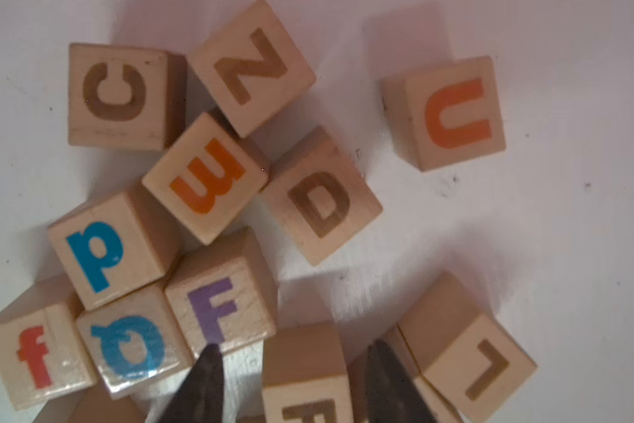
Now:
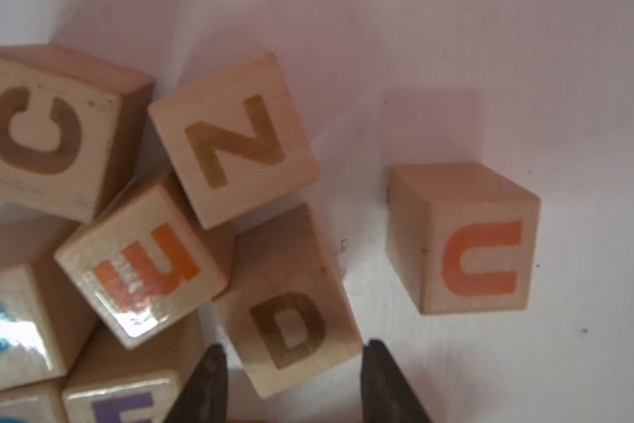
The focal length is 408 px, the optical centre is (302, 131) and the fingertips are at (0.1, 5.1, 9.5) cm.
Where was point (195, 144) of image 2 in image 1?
[223, 75]
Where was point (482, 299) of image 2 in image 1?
[466, 147]
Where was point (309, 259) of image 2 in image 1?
[324, 145]
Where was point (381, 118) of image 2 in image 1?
[364, 43]
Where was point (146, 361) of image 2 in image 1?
[221, 255]
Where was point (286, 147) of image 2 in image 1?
[286, 61]
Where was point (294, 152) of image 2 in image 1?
[293, 64]
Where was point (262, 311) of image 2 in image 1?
[297, 192]
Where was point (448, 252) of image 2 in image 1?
[428, 114]
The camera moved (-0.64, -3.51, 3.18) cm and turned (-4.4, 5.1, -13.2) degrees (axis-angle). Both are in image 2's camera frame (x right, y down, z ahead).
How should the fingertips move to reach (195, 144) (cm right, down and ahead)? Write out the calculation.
Same point in image 1: (223, 75)
Lens distortion: small
With the camera's turn undone = (223, 75) rotated by (4.4, -5.1, 13.2) degrees = (203, 20)
Shift in y = 20 - 144 = -124 px
Pixels from centre = 20 - 131 = -111 px
Depth = (focal length * move down - pixels from centre * move ahead) / shift = (408 * (-3.51) - (-111) * 3.18) / (-124) = (-1432.08 - (-352.98)) / (-124) = -1079.1 / (-124) = 8.7 cm
Right of the camera = (x - centre x) * depth / focal length = (195 - 302) * 8.7 / 408 = -2.3 cm
Down from the camera = (y - centre y) * depth / focal length = (144 - 131) * 8.7 / 408 = 0.3 cm
Offset = (right, down, depth) - fingertips = (-2.3, 0.3, 8.7) - (0.1, 5.1, 9.5) = (-2.4, -4.8, -0.8) cm
Is that point where the fingertips would close? no
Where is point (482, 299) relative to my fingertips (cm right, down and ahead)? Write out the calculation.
Same point in image 1: (466, 147)
Lens distortion: small
With the camera's turn undone = (466, 147) rotated by (4.4, -5.1, 13.2) degrees = (421, 148)
Shift in y = 148 - 299 = -151 px
Pixels from centre = 148 - 131 = 17 px
Depth = (focal length * move down - pixels from centre * move ahead) / shift = (408 * (-3.51) - 17 * 3.18) / (-151) = (-1432.08 - 54.06) / (-151) = -1486.14 / (-151) = 9.8 cm
Right of the camera: about 4.3 cm
Down from the camera: about 3.8 cm
Offset = (right, down, depth) - fingertips = (4.3, 3.8, 9.8) - (0.1, 5.1, 9.5) = (4.2, -1.3, 0.3) cm
Is that point where the fingertips would close? maybe
